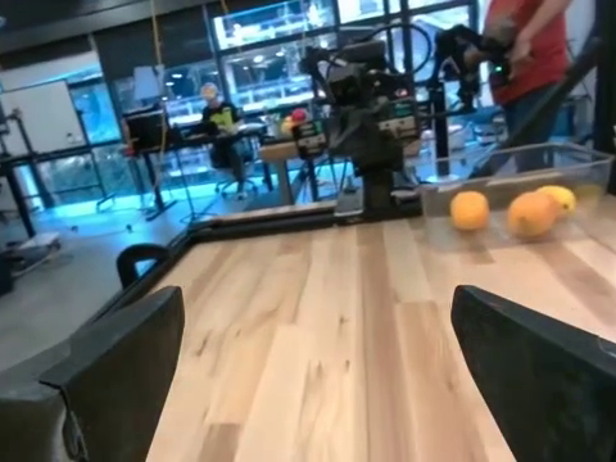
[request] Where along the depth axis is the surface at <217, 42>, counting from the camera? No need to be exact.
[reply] 4.23 m.
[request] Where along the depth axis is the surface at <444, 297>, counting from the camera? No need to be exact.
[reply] 0.48 m.
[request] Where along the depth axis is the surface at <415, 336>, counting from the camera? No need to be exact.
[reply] 0.42 m.
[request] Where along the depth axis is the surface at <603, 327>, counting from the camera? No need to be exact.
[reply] 0.39 m.
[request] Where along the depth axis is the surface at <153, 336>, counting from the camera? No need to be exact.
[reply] 0.08 m.
